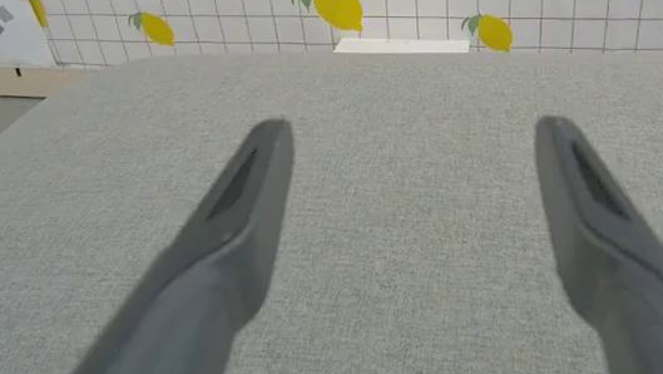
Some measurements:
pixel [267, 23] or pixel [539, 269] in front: pixel [539, 269]
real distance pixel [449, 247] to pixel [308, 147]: 5 inches
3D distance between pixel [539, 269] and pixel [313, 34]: 33 inches
